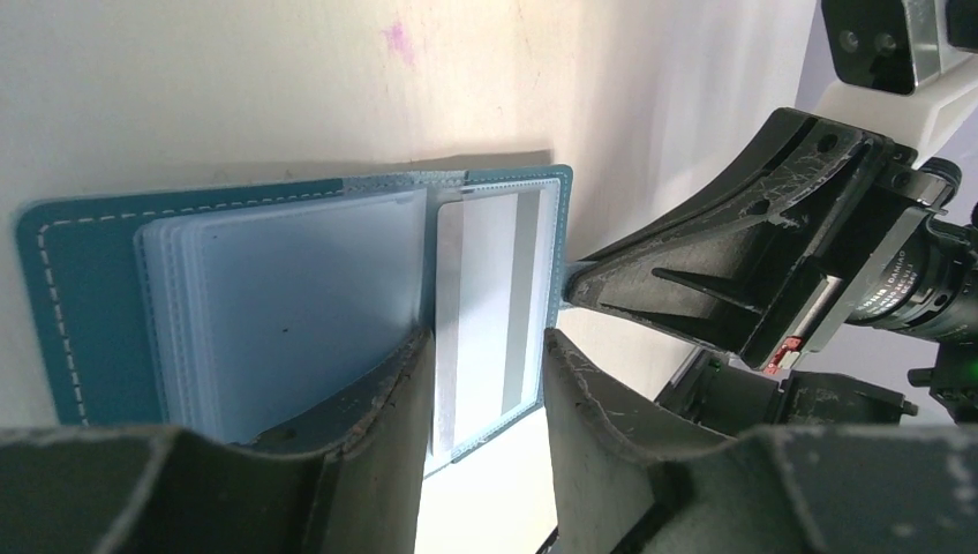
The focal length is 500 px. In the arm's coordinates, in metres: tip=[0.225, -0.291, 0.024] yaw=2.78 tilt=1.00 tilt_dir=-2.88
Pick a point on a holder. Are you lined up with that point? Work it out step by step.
Holder: pixel (81, 289)
Where the gripper would land if it went straight down: (458, 327)
Offset right in the picture ~ -0.086 m
Offset up in the picture ~ 0.039 m
Picture right, in the arm's axes = (cos(yaw), sin(yaw)) = (cos(2.78), sin(2.78)) = (-0.935, 0.354)
Picture up, in the arm's axes = (-sin(yaw), cos(yaw)) = (-0.354, -0.935)
Move = offset right * picture right + offset up * picture up = -0.086 * (-0.935, 0.354) + 0.039 * (-0.354, -0.935) = (0.067, -0.067) m
New position = tip + move = (0.225, -0.291) + (0.067, -0.067) = (0.292, -0.358) m
Length of the move = sqrt(0.067**2 + (-0.067)**2) = 0.095 m
Lined up (within 0.02 m)? 0.095 >= 0.02, so no
